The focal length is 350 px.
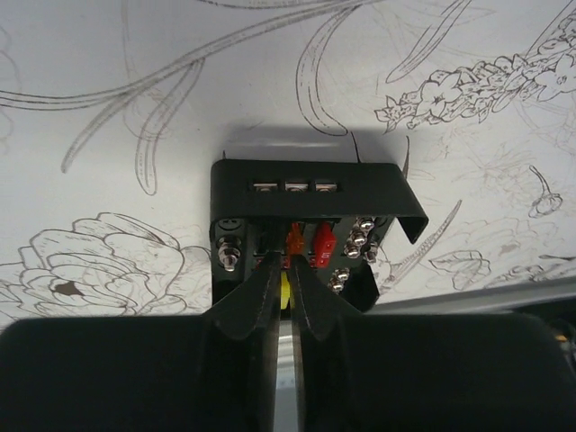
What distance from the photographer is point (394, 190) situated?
148 millimetres

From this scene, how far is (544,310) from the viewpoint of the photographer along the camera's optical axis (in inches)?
12.51

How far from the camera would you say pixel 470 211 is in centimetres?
19.9

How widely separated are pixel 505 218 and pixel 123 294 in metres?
0.234

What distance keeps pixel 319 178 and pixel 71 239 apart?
0.123m

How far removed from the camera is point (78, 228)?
0.538ft

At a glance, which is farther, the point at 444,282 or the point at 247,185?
the point at 444,282

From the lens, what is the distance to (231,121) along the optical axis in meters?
0.134

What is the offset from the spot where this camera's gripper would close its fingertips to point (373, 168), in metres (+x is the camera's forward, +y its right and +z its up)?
(0.007, 0.044, 0.040)

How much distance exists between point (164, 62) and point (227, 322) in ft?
0.285

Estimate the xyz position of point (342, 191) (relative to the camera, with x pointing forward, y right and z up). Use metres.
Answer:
(0.143, 0.022, 0.011)

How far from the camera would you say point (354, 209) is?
13.7 centimetres

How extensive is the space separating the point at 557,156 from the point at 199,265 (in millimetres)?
197

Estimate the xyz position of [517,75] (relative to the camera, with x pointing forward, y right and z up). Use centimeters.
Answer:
(13.7, 9.0, 5.6)

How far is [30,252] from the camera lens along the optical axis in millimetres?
171

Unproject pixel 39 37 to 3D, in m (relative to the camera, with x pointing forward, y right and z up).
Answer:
(0.103, -0.074, 0.053)

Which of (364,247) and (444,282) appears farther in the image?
(444,282)

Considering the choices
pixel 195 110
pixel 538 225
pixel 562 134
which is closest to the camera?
pixel 195 110

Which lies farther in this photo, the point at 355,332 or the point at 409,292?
the point at 409,292

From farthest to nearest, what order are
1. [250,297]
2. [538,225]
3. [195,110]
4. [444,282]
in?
[444,282] > [538,225] > [195,110] > [250,297]

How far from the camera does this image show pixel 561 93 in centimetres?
14.7

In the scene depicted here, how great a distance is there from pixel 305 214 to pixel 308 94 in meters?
0.044

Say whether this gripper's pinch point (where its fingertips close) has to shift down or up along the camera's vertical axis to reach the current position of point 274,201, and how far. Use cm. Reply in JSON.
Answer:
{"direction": "up", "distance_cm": 2.4}

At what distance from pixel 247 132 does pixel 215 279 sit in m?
0.077

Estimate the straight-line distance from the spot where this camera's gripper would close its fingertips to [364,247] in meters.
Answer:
0.046

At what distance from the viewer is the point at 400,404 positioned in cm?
3.1

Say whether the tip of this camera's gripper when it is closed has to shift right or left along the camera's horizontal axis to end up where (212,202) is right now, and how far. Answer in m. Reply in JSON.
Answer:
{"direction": "left", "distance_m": 0.022}
